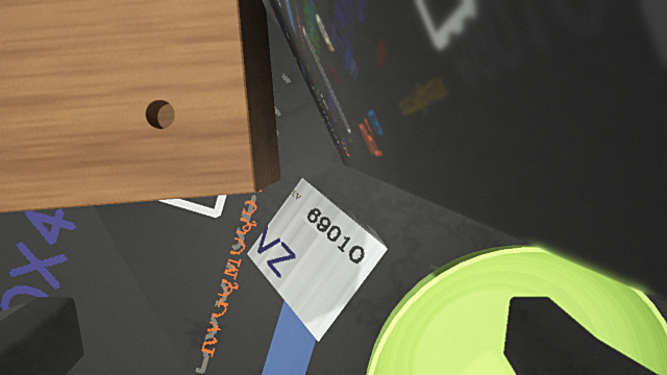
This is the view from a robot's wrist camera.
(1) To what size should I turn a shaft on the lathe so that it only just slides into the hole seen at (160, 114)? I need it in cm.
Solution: 0.9
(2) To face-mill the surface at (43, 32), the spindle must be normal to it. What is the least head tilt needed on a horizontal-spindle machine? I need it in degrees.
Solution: 90
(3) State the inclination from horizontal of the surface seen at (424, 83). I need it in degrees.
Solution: 90
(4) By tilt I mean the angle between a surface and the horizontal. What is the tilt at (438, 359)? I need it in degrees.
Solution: 0
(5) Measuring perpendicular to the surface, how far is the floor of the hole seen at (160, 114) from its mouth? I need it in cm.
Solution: 0.9
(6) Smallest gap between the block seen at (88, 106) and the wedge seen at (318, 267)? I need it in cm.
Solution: 0.8
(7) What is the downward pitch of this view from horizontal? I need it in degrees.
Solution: 86
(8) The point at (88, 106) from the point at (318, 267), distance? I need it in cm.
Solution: 10.2
